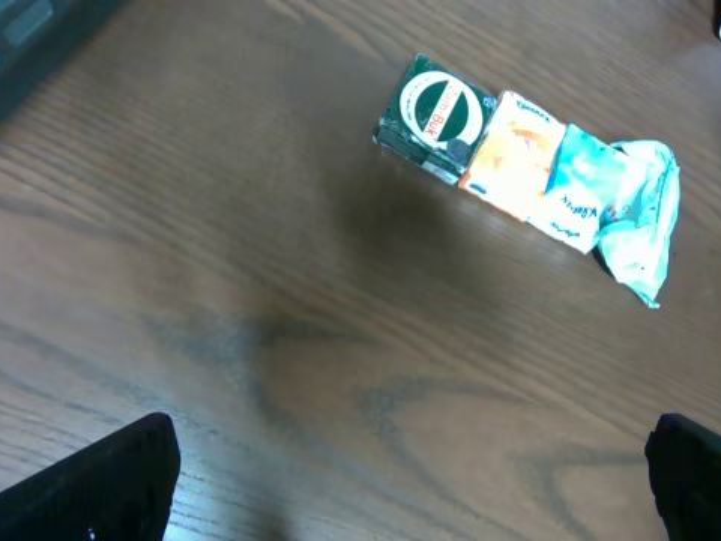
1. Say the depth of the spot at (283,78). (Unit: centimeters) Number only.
31.7
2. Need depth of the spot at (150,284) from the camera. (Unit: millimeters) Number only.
271
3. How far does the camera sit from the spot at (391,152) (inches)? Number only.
12.5
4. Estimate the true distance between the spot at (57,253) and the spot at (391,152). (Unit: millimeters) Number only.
195
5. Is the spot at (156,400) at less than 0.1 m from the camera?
no
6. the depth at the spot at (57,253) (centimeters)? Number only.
26.7
